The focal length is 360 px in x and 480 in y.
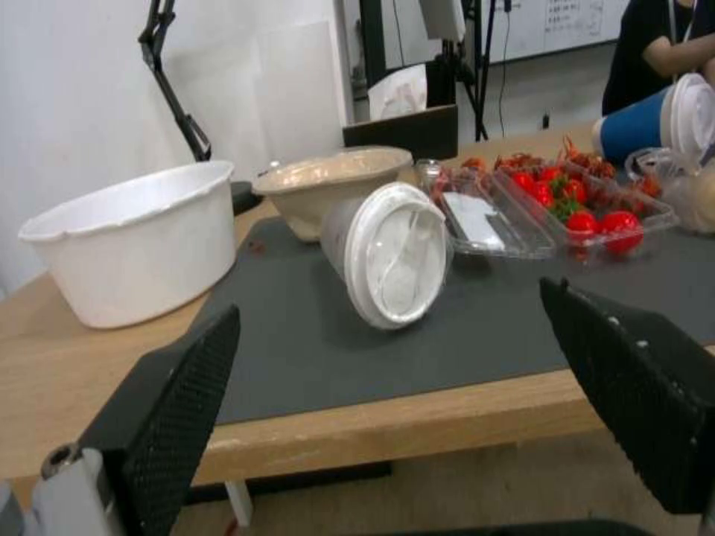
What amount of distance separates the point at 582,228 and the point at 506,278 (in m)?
0.081

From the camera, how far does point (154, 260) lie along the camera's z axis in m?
0.370

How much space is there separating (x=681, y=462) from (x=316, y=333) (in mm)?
270

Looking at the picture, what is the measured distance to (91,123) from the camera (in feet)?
2.641

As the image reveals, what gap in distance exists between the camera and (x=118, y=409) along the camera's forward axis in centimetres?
7.5

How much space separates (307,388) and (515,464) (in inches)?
41.04

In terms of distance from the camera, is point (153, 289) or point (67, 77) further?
point (67, 77)

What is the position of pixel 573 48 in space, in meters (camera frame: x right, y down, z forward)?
(1.598, -1.248, 2.696)

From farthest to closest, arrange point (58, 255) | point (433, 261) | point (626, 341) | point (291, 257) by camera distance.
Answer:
point (291, 257), point (58, 255), point (433, 261), point (626, 341)

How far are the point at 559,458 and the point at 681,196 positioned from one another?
919 mm

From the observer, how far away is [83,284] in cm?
36.3

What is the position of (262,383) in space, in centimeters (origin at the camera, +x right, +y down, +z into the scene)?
(-7.3, 6.3, 28.2)

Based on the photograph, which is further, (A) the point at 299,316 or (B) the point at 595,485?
(B) the point at 595,485

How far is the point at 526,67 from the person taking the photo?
2749 millimetres

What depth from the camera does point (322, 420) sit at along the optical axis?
244mm

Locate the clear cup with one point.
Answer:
(387, 254)

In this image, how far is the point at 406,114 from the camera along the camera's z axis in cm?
72.0

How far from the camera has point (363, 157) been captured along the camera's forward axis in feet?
1.781
